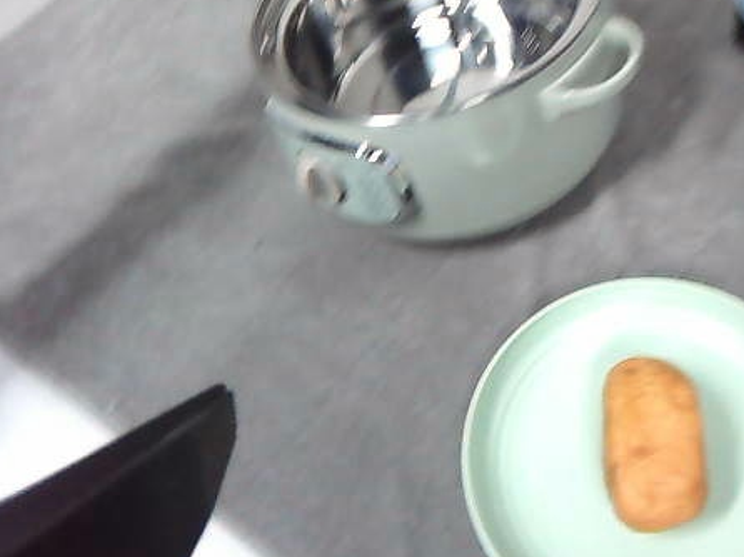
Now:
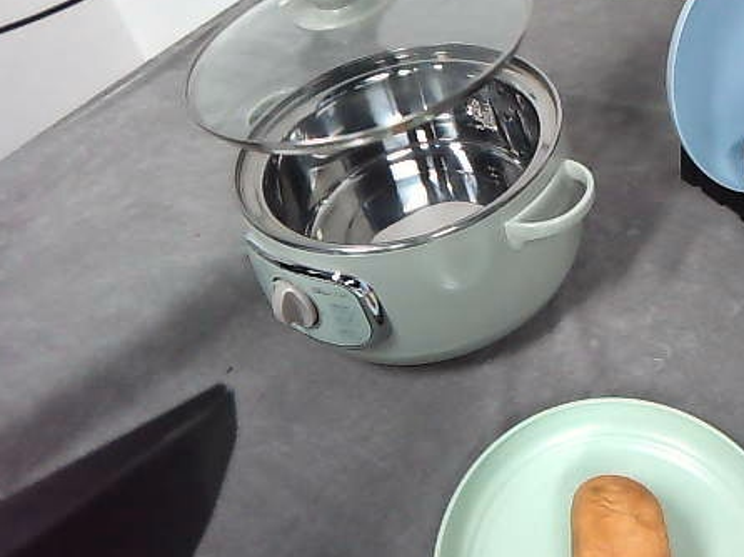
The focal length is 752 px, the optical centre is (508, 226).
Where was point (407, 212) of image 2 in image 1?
[437, 80]
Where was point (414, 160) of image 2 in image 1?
[445, 20]
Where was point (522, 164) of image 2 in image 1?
[561, 26]
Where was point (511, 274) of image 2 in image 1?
[545, 148]
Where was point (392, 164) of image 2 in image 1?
[421, 26]
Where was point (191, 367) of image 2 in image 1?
[220, 240]
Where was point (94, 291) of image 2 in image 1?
[121, 160]
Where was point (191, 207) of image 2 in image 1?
[213, 74]
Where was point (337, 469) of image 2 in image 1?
[369, 343]
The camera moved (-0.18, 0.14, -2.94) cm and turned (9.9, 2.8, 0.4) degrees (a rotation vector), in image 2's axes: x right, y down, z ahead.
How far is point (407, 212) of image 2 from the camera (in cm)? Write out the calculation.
Same point in image 1: (437, 80)
Lens distortion: small
Corrected for the turn = (437, 80) rotated by (-9.9, -2.8, -0.4) degrees = (401, 212)
Shift in x = 401 − 407 = -6 px, too small to triangulate
Depth ≈ 63.3 cm
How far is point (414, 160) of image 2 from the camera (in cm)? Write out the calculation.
Same point in image 1: (445, 20)
Lens distortion: small
Corrected for the turn = (445, 20) rotated by (-9.9, -2.8, -0.4) degrees = (409, 155)
Shift in x = 409 − 414 = -5 px, too small to triangulate
Depth ≈ 62.9 cm
